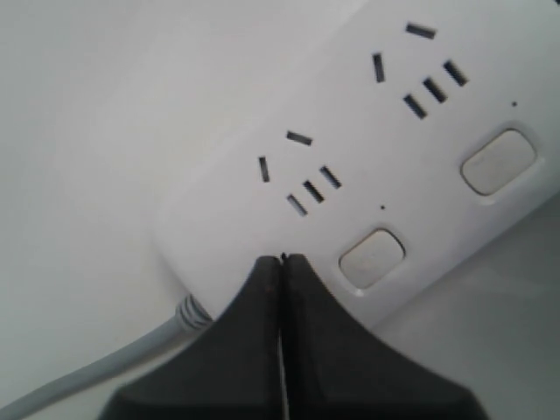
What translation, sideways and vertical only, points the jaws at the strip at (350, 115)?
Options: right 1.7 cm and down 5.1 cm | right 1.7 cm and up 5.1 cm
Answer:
right 1.7 cm and up 5.1 cm
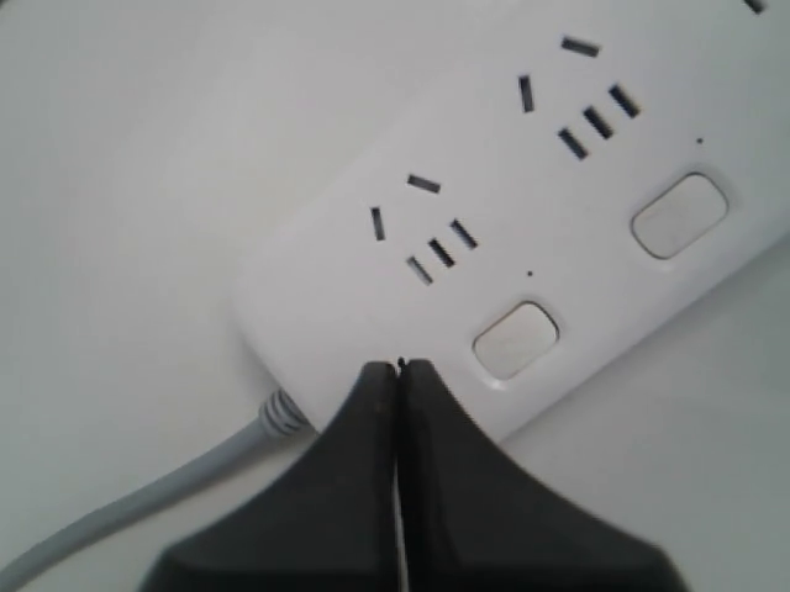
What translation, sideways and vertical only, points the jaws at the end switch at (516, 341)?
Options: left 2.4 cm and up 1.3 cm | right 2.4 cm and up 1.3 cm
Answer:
right 2.4 cm and up 1.3 cm
